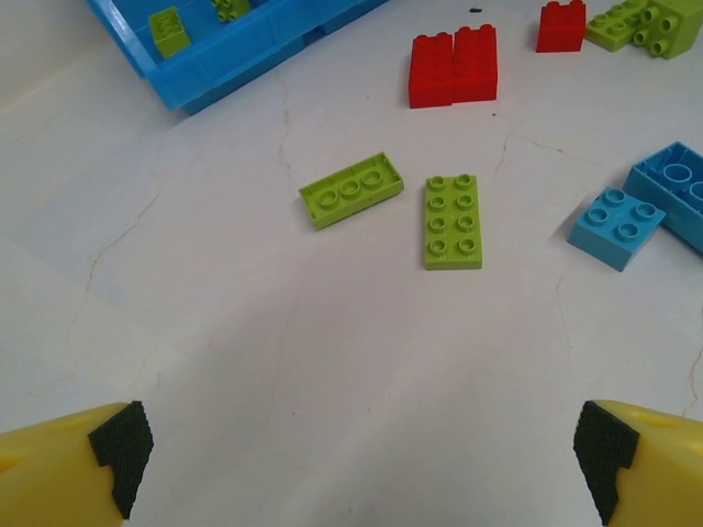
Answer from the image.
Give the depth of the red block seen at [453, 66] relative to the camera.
12.5 inches
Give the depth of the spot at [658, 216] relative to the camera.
8.6 inches
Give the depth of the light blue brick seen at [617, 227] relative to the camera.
8.5 inches
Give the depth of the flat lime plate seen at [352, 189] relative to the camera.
11.3 inches
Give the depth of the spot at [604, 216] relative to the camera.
8.8 inches
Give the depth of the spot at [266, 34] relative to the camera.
14.2 inches
